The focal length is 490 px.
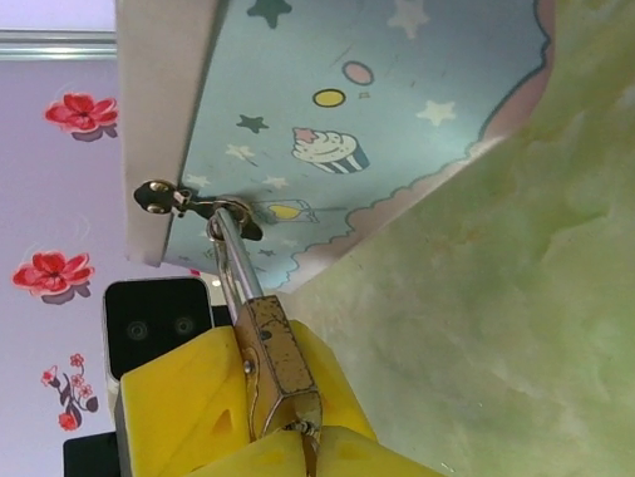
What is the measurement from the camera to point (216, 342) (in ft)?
0.349

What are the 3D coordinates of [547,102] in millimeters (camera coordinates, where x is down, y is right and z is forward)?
(-40, 67, 146)

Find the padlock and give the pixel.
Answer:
[275, 364]

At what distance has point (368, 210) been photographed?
0.137 m

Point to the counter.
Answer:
(547, 337)

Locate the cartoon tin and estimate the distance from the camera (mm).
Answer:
(397,111), 99 mm

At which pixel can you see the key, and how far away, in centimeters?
(303, 428), 8.8 centimeters

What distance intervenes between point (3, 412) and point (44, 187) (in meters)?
0.354

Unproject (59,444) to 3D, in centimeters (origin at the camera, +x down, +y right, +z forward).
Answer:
(31.6, -39.5, 71.5)

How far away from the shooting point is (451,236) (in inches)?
7.65

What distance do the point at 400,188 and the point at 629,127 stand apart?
59mm

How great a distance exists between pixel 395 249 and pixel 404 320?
0.034 m

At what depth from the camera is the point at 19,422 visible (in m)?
0.703

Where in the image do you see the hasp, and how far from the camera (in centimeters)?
[191, 200], 13.7 centimeters

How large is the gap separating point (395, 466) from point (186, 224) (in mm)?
100

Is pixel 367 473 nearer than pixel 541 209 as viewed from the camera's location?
Yes

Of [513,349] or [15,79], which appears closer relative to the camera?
[513,349]

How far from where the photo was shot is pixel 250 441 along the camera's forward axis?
0.099m

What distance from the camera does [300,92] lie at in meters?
0.096

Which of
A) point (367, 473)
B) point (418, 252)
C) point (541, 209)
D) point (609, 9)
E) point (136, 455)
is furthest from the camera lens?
point (418, 252)

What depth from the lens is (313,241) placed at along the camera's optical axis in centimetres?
16.0

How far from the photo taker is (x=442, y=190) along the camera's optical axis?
0.196 meters
